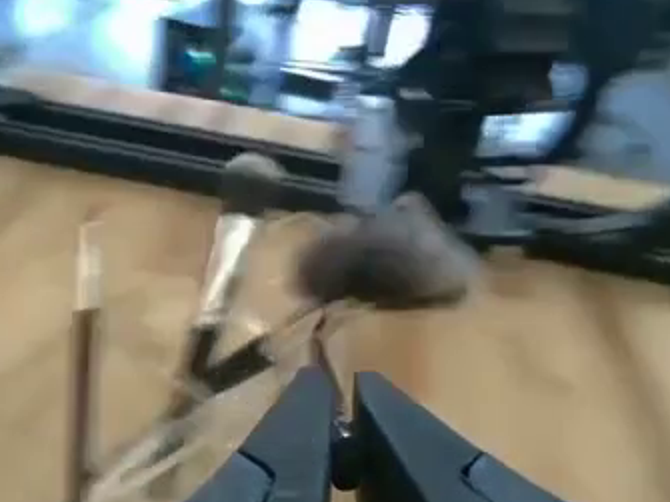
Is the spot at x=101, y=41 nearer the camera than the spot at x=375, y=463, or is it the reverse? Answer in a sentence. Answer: Of the spot at x=375, y=463 and the spot at x=101, y=41, the one nearer the lens is the spot at x=375, y=463.
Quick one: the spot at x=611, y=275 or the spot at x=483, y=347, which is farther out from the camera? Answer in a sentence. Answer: As for the spot at x=483, y=347 and the spot at x=611, y=275, the farther away is the spot at x=611, y=275.
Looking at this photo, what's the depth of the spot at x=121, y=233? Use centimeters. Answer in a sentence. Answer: Relative to the camera, the spot at x=121, y=233 sits at a depth of 41.3 cm.
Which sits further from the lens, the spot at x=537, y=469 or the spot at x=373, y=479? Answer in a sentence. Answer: Of the spot at x=373, y=479 and the spot at x=537, y=469, the one farther from the camera is the spot at x=537, y=469.
